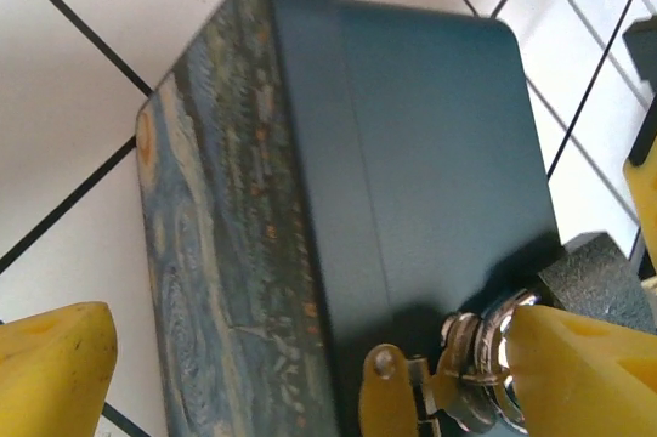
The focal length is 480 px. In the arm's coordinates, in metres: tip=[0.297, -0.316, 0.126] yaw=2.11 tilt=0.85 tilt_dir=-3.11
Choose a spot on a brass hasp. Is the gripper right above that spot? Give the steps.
Brass hasp: pixel (385, 379)
Spot straight below the gripper: (310, 328)
Error right in the picture ≈ 0.011 m
Error up in the picture ≈ -0.009 m
Picture right, in the arm's axes = (cos(yaw), sin(yaw)) = (cos(2.11), sin(2.11)) = (-0.513, 0.858)
Picture up, in the arm's axes = (-sin(yaw), cos(yaw)) = (-0.858, -0.513)
Move = error right * picture right + error up * picture up = 0.011 * (-0.513, 0.858) + (-0.009) * (-0.858, -0.513) = (0.002, 0.014) m
Target = tip + move = (0.297, -0.316) + (0.002, 0.014) = (0.299, -0.302) m
Length of the move = sqrt(0.002^2 + 0.014^2) = 0.014 m
Lined up (within 0.02 m)? 0.014 < 0.02, so yes
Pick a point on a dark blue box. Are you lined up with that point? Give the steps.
Dark blue box: pixel (428, 175)
Spot straight below the gripper: (310, 328)
Error right in the picture ≈ 0.022 m
Error up in the picture ≈ 0.030 m
Picture right, in the arm's axes = (cos(yaw), sin(yaw)) = (cos(2.11), sin(2.11)) = (-0.513, 0.858)
Picture up, in the arm's axes = (-sin(yaw), cos(yaw)) = (-0.858, -0.513)
Move = error right * picture right + error up * picture up = 0.022 * (-0.513, 0.858) + 0.030 * (-0.858, -0.513) = (-0.037, 0.003) m
Target = tip + move = (0.297, -0.316) + (-0.037, 0.003) = (0.260, -0.313) m
Length of the move = sqrt((-0.037)^2 + 0.003^2) = 0.037 m
Lined up (within 0.02 m)? 0.037 >= 0.02, so no
